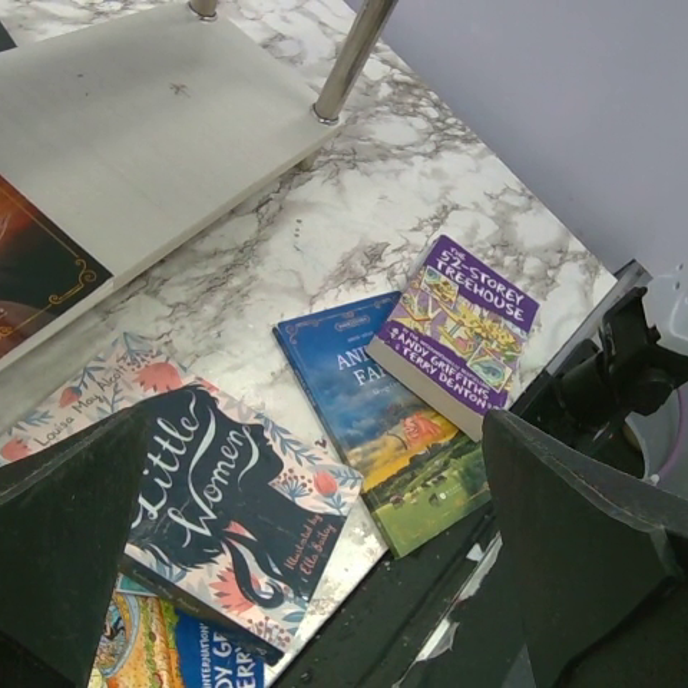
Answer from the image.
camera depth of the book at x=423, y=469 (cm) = 46.1
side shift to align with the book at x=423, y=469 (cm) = 7.5 to the right
